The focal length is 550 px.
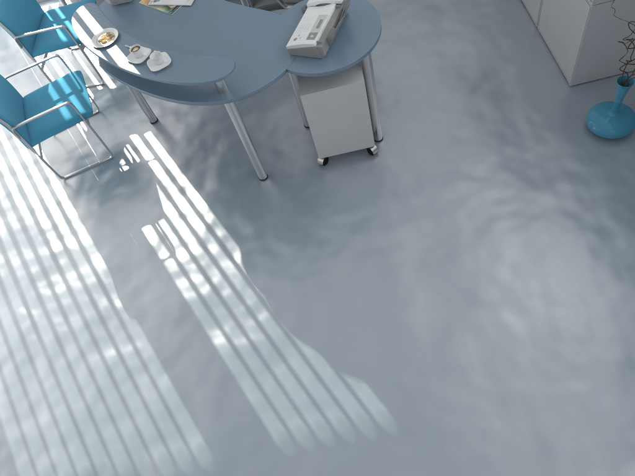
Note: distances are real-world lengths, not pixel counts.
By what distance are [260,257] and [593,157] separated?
196cm

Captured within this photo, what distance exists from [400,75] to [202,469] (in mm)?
2688

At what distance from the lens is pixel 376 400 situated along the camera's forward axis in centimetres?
265

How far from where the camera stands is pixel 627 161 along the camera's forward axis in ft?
9.98

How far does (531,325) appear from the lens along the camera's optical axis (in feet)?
8.80

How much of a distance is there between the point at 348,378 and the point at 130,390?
1.17 metres

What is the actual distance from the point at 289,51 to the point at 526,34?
70.3 inches

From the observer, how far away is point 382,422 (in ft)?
8.49

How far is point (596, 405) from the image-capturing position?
2.45 meters

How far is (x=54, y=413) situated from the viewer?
294cm

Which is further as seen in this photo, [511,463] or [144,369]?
[144,369]

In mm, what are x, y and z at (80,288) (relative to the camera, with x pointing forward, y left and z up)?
(3322, 1429, -305)

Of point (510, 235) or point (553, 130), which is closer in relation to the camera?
point (510, 235)

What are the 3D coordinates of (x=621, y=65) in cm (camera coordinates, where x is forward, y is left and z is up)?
(329, -182, 103)

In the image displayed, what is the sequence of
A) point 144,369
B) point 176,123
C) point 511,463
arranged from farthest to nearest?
point 176,123, point 144,369, point 511,463

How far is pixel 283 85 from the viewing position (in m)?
3.88

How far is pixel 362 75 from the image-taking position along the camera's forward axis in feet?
9.58

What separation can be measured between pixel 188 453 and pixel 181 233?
1299mm

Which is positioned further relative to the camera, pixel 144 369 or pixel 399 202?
pixel 399 202

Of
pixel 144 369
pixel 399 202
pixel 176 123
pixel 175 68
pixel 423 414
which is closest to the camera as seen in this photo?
pixel 423 414

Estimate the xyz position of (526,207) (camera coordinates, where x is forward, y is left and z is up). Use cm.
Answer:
(302, -115, 17)

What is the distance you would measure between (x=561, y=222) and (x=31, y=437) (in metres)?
3.02

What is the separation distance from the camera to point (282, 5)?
3609mm
